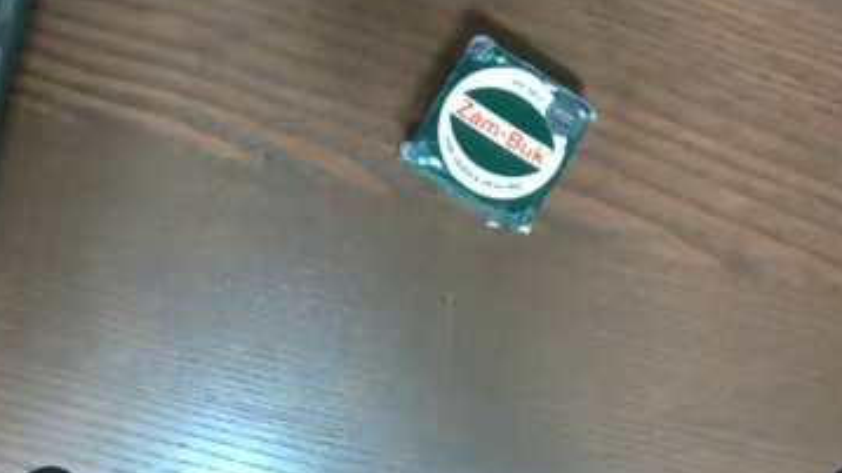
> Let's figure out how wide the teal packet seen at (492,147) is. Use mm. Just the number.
60
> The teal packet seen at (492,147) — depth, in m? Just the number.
0.323
